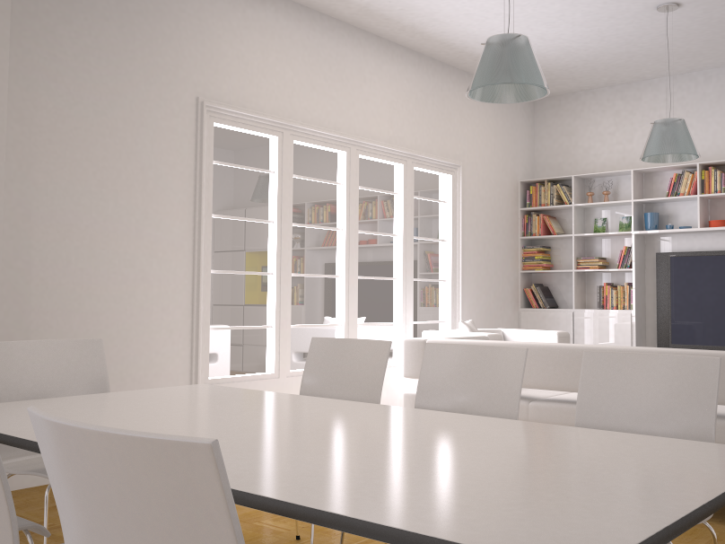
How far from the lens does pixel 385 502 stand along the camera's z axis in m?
1.52

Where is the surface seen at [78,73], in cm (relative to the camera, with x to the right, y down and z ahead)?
(-176, -123, 495)

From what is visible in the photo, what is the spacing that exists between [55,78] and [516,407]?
3.50 metres

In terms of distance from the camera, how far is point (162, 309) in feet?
17.7

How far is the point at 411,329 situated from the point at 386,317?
1.12ft

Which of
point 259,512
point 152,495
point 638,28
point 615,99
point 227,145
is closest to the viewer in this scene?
point 152,495

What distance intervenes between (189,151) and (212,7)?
42.9 inches

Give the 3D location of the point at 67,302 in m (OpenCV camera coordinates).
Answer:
(-1.79, 0.18, 4.89)

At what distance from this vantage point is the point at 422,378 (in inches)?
128

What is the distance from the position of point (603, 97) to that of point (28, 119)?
6.32m

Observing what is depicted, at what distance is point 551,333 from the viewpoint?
23.0 ft

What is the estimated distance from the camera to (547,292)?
29.5 feet

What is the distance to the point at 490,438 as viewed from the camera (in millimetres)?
2212

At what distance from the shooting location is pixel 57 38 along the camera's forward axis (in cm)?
485

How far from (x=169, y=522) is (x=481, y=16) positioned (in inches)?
245

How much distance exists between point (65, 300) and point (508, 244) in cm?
529

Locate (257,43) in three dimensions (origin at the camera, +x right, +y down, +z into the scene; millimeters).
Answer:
(-807, -1750, 6073)

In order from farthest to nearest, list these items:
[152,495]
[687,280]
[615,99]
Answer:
1. [615,99]
2. [687,280]
3. [152,495]

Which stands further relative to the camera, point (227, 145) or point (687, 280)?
point (687, 280)

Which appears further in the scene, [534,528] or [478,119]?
[478,119]

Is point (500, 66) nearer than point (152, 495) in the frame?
No

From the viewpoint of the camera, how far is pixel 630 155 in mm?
8599

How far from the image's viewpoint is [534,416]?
4.63 metres
